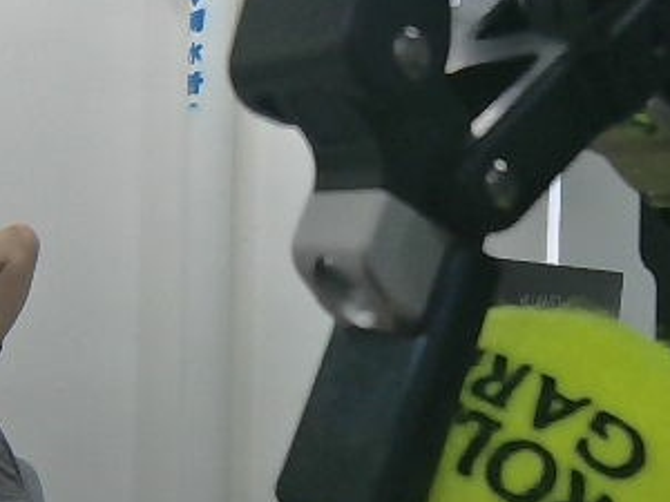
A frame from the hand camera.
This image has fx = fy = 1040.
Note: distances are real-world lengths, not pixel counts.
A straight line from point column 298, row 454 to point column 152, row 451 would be 9.2 ft long.
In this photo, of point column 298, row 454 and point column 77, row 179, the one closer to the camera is point column 298, row 454.
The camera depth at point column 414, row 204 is 0.4 ft.
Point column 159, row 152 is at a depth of 9.6 ft.
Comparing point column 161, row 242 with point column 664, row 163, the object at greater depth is point column 161, row 242.
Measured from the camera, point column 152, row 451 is 9.3 ft away.
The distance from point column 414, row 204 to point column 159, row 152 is 9.3 ft.
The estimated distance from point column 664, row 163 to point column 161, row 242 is 9.0 ft.
